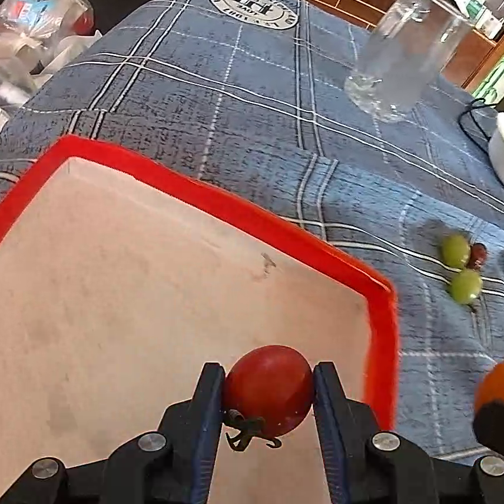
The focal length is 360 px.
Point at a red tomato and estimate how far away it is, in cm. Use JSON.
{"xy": [269, 389], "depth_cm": 10.5}
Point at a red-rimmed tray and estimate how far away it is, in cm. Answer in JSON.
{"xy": [191, 186], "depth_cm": 17.4}
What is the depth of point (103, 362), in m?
0.145
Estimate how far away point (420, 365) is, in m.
0.214
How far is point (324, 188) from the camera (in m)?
0.246
